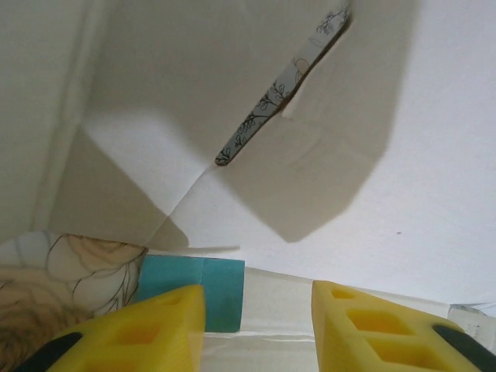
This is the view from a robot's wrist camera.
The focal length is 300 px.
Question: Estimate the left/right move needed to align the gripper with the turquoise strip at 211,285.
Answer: That's 15 millimeters left.

